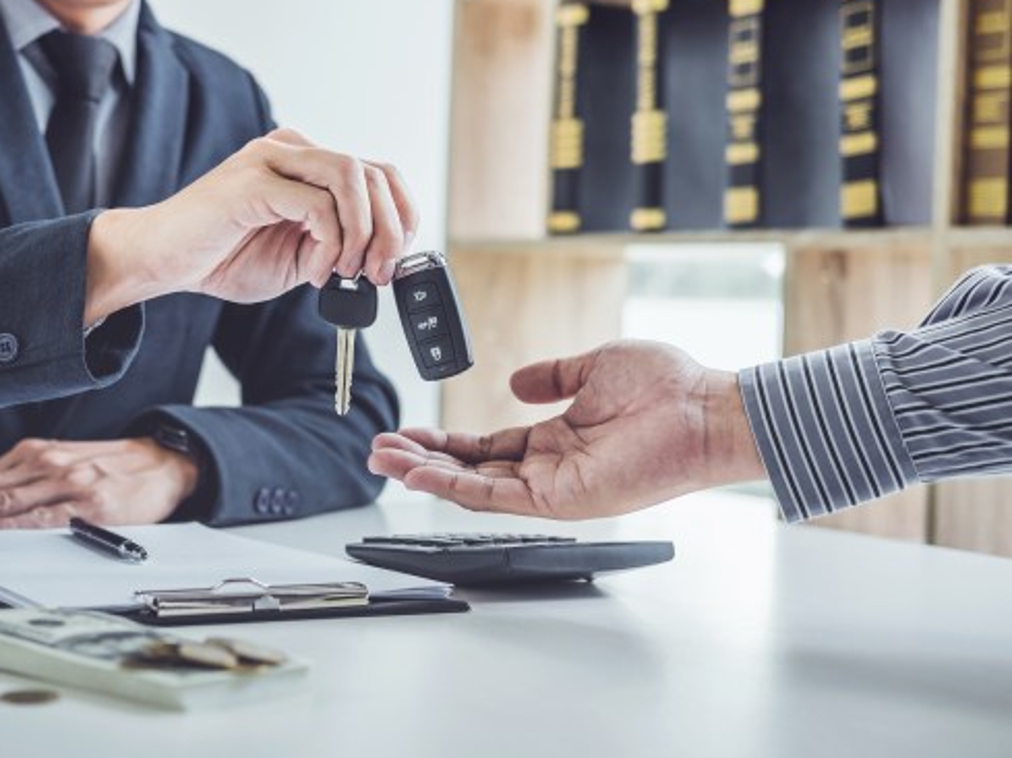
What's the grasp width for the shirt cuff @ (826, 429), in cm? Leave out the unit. 7.6
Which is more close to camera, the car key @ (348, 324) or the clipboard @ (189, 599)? clipboard
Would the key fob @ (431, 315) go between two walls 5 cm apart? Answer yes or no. Yes
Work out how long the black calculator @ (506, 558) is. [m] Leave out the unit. 0.172
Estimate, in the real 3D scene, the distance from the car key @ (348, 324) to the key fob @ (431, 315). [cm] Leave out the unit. 5.6
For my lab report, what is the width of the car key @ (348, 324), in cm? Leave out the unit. 3.0
